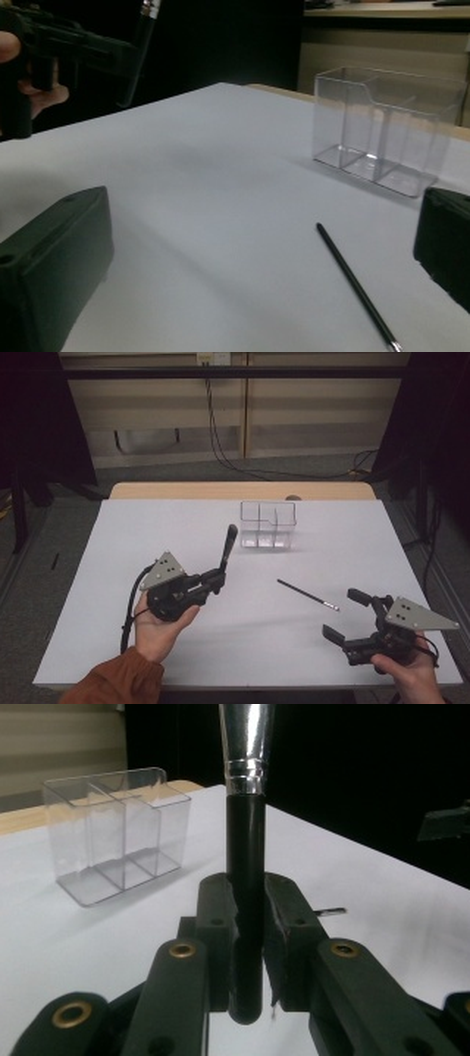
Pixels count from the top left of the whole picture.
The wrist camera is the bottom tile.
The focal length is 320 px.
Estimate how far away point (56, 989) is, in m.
0.222
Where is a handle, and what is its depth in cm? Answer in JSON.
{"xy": [245, 888], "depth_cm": 8.6}
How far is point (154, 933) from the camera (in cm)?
28.2
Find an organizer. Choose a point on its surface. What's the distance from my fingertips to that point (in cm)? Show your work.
Where the fingertips would meet: at (241, 901), depth ≈ 11.4 cm
Organizer: at (116, 829), depth ≈ 27.4 cm
Ahead = object depth - fingertip depth = 27.4 - 11.4 = 16.0 cm
Right of the fingertips ≈ -9.4 cm
Down from the fingertips ≈ -5.2 cm
Distance = sqrt(ahead^2 + right^2 + down^2) = sqrt(16.0^2 + (-9.4)^2 + (-5.2)^2) = 19.3 cm
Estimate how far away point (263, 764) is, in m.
0.083
